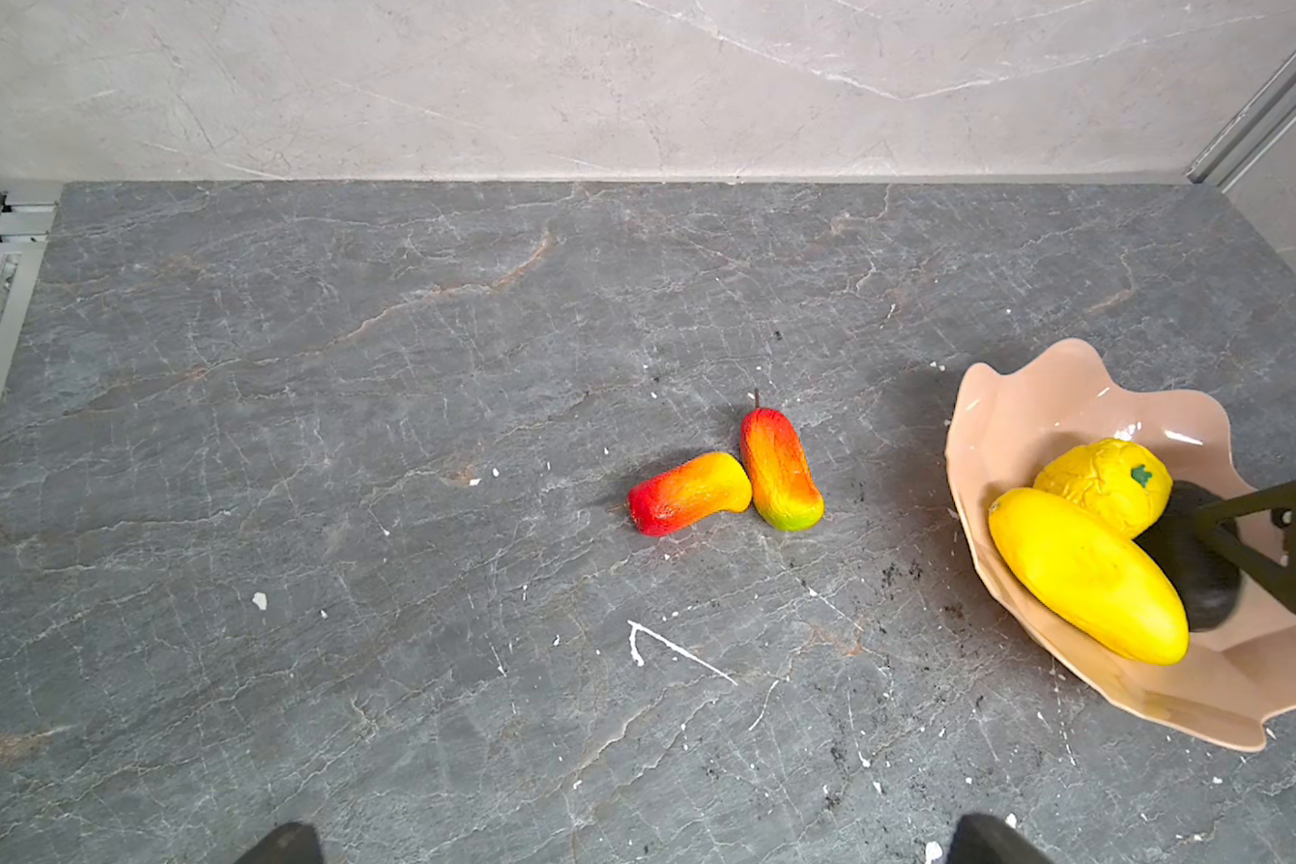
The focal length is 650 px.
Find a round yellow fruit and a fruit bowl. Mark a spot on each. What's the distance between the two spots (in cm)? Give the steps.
Round yellow fruit: at (1113, 478), depth ~ 40.1 cm
Fruit bowl: at (1261, 668), depth ~ 38.7 cm
Offset across the image ~ 13.2 cm
Depth offset = 40.1 - 38.7 = 1.4 cm
Total distance = sqrt(offset across the image**2 + depth offset**2) = sqrt(13.2**2 + 1.4**2) = 13.3 cm
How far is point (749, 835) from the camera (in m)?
0.332
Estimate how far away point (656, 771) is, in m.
0.339
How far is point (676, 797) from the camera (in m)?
0.335
